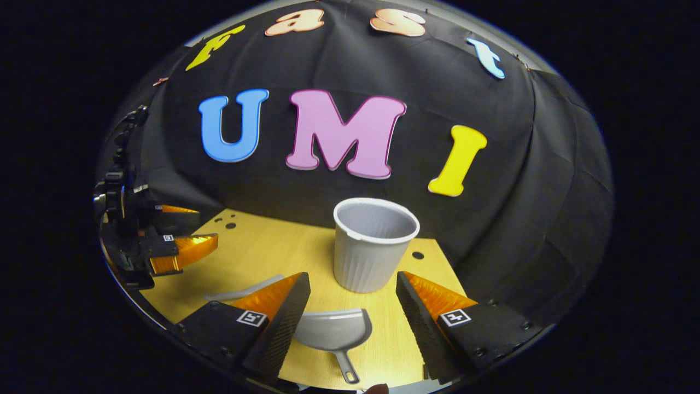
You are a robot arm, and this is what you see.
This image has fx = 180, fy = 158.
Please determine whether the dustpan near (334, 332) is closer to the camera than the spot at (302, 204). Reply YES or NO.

YES.

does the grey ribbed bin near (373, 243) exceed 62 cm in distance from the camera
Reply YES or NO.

NO.

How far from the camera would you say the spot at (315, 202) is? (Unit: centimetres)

Depth: 65.8 cm.

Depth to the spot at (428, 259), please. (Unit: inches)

25.3 in, roughly.

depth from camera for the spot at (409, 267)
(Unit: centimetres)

It's 59.0 cm away.

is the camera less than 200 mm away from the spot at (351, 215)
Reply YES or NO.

NO.

